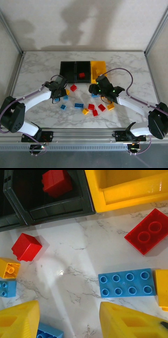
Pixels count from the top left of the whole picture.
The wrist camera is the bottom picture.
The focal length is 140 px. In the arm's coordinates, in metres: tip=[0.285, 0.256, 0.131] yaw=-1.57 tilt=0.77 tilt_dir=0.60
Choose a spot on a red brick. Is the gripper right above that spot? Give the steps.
Red brick: pixel (57, 182)
Going straight down, the gripper lands at: (105, 295)
Offset right in the picture ~ -0.064 m
Offset up in the picture ~ 0.172 m
Picture right, in the arm's axes = (cos(yaw), sin(yaw)) = (cos(-1.57), sin(-1.57)) = (0.001, -1.000)
Picture up, in the arm's axes = (-sin(yaw), cos(yaw)) = (1.000, 0.001)
Move = offset right * picture right + offset up * picture up = -0.064 * (0.001, -1.000) + 0.172 * (1.000, 0.001) = (0.172, 0.064) m
Target = tip + move = (0.285, 0.256) + (0.172, 0.064) = (0.457, 0.320) m
Length of the move = sqrt(0.172**2 + 0.064**2) = 0.184 m
Lined up (within 0.02 m)? 0.184 >= 0.02, so no
